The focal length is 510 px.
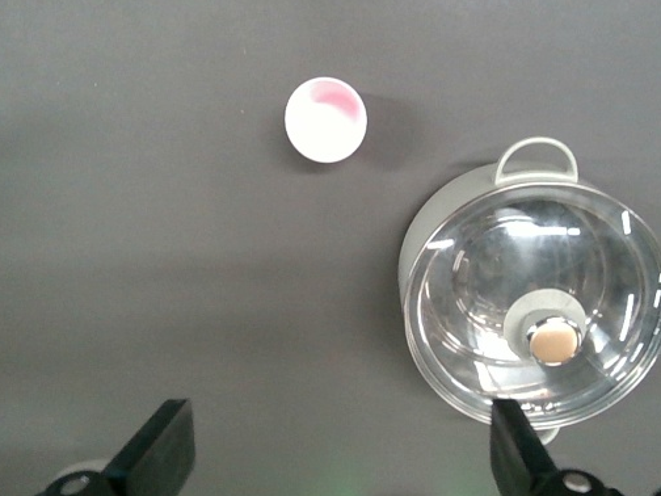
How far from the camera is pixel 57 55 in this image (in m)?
0.566

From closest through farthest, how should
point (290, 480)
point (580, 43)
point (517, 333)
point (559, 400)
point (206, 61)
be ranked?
point (517, 333), point (559, 400), point (580, 43), point (206, 61), point (290, 480)

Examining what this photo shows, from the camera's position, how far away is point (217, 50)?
0.544m

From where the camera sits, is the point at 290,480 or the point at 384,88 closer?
the point at 384,88

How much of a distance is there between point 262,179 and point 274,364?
0.751 feet

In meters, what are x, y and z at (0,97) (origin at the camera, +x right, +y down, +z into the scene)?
(-0.368, -0.168, 0.586)

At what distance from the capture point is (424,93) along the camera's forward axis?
0.531m

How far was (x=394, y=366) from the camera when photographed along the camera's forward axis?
0.619m

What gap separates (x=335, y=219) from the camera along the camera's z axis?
57.9cm

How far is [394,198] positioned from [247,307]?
0.720 ft

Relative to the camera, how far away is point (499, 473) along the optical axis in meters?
0.139

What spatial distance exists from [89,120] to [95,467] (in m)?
0.456

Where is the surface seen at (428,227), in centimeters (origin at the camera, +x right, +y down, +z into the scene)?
(9.1, -1.9, 46.9)

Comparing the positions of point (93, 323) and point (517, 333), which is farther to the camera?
point (93, 323)

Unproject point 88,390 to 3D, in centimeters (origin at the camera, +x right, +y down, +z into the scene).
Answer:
(-31.0, 18.3, 67.6)

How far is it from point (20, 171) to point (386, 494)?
602 millimetres

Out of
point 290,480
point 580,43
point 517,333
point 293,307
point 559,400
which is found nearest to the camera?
point 517,333

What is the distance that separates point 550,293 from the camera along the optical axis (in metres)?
0.407

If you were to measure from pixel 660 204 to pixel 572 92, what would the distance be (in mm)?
160

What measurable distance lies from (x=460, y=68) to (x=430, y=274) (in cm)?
21.9

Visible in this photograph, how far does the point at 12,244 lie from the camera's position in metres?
0.633

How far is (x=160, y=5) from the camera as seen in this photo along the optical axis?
21.22 inches

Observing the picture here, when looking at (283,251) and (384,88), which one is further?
(283,251)
